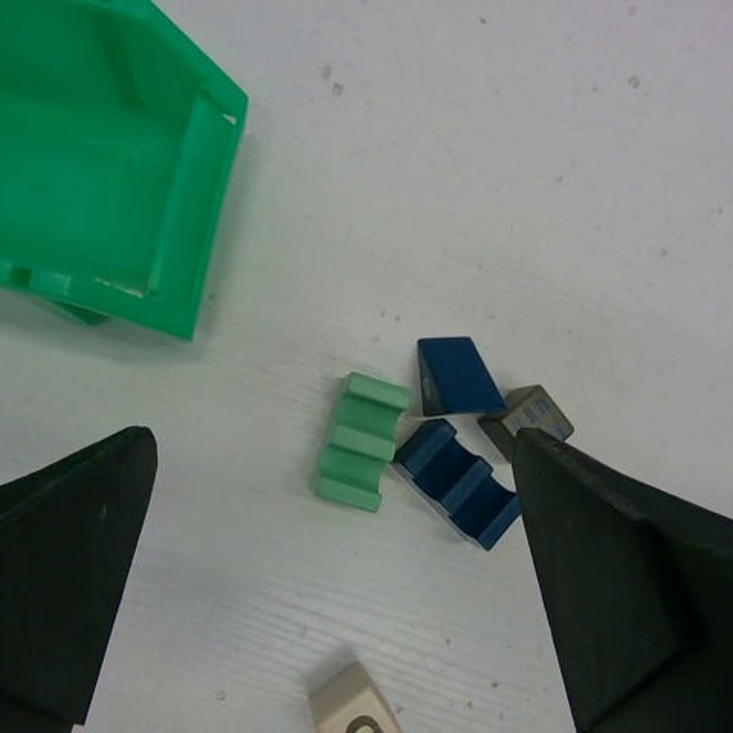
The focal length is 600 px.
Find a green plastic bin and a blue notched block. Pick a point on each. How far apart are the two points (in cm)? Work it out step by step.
Green plastic bin: at (51, 141), depth: about 29.0 cm
Blue notched block: at (454, 477), depth: about 28.4 cm
Offset in the image plane: about 25.6 cm
Depth offset = 29.0 - 28.4 = 0.6 cm
Distance = sqrt(offset in the image plane^2 + depth offset^2) = sqrt(25.6^2 + 0.6^2) = 25.6 cm
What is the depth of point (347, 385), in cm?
27.8
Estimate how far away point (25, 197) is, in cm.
28.5
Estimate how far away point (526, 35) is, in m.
0.35
